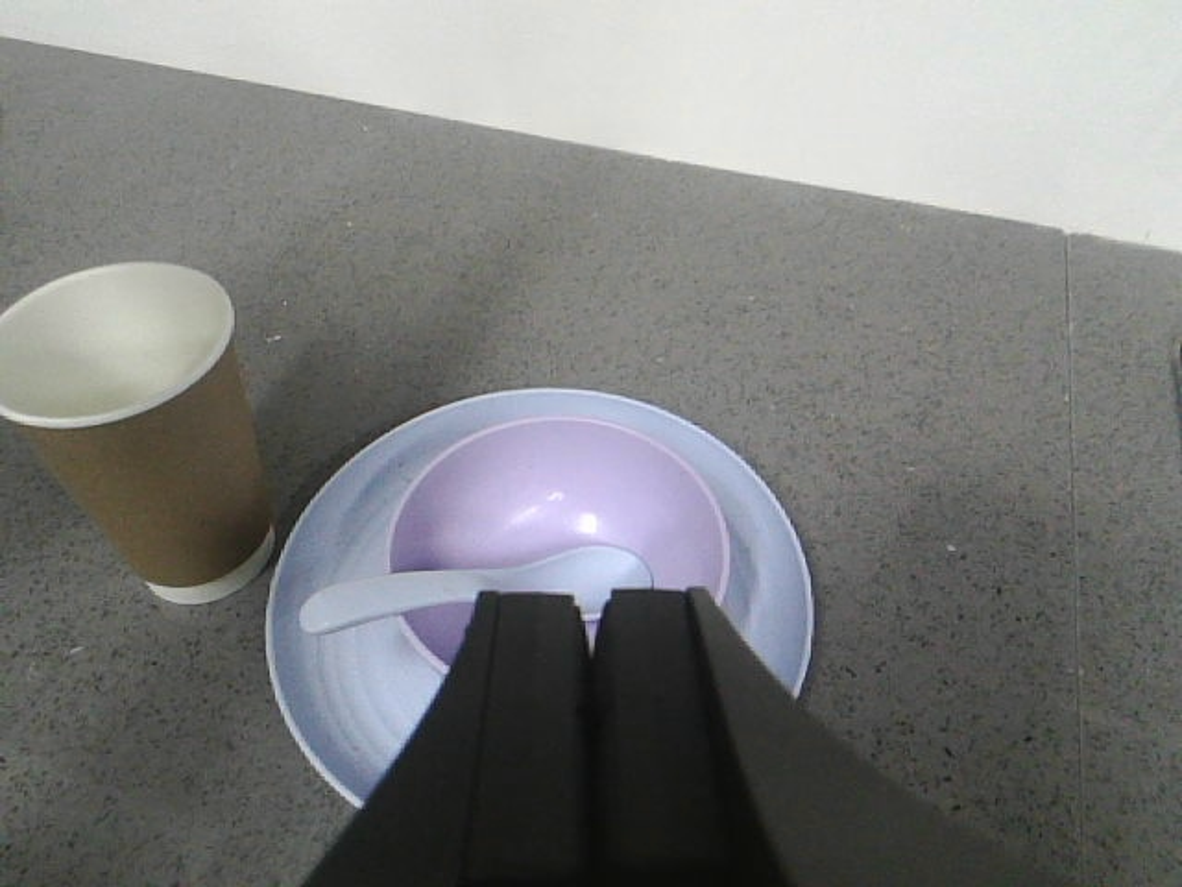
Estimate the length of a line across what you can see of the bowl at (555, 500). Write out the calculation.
True span ~ 12.5 cm
Endpoints: (411, 486), (720, 516)
Span in the image = sqrt((720 - 411)**2 + (516 - 486)**2) = 310 px
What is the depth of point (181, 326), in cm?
37.1
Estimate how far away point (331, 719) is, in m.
0.345
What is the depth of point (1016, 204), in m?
0.607
